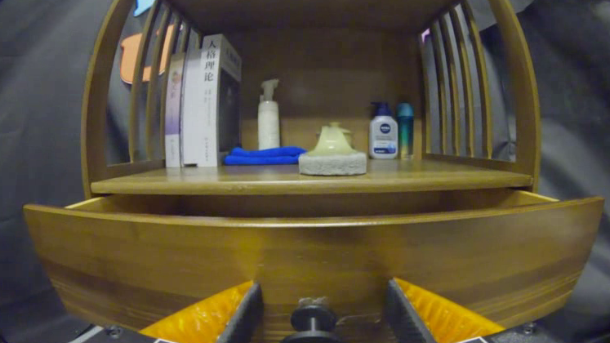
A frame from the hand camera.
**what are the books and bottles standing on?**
a wooden shelf

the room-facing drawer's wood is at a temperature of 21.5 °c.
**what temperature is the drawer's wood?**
the drawer's wood is at 21.5 °c.

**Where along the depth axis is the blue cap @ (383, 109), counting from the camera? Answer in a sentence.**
I'd estimate 54.5 centimeters.

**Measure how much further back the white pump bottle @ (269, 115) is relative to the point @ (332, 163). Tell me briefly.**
Just about 26.3 centimeters.

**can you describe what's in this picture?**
a gripper is in front of an open wooden drawer, with books, bottles, a blue cloth and a brush-like item on the shelf above it.

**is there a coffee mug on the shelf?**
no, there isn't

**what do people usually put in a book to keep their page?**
a bookmark

